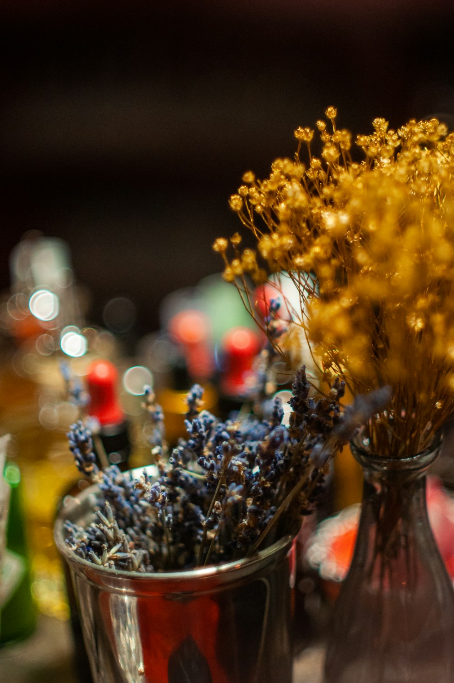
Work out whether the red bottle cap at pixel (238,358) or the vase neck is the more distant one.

The red bottle cap

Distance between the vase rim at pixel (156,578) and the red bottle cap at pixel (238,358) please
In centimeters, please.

23.4 cm

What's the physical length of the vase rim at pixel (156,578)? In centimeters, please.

9.4 cm

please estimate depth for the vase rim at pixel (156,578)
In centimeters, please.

38.5 cm

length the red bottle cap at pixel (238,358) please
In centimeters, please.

4.3 cm

